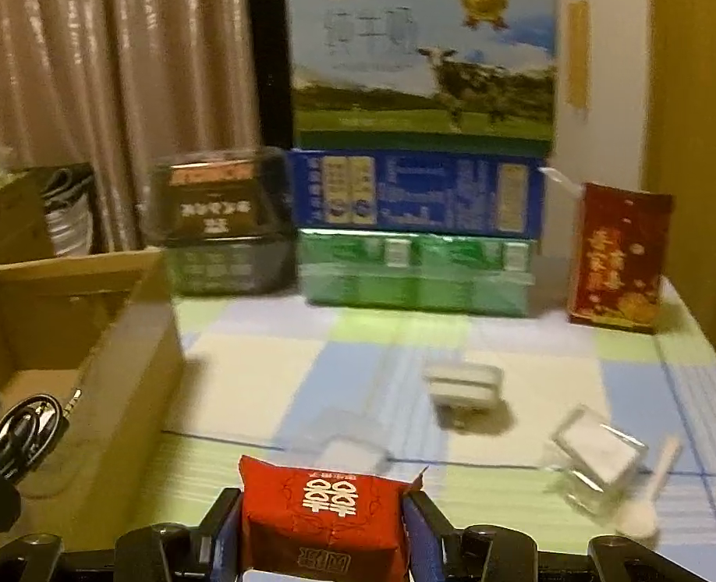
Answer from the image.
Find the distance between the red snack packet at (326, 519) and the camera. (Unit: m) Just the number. 0.123
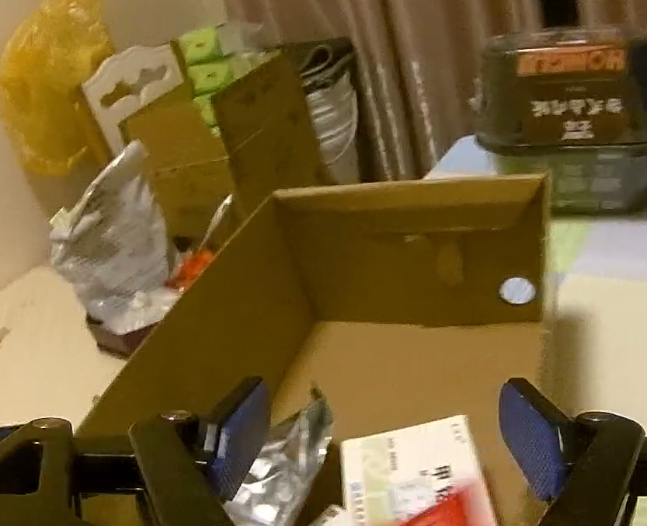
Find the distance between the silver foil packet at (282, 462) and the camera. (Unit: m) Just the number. 0.307
